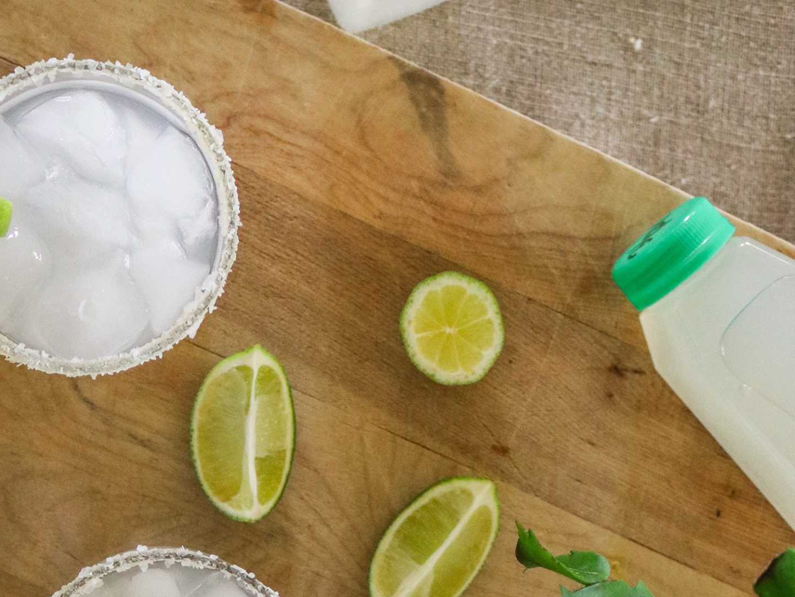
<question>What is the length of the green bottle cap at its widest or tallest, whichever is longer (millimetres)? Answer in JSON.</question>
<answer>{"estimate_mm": 36}</answer>
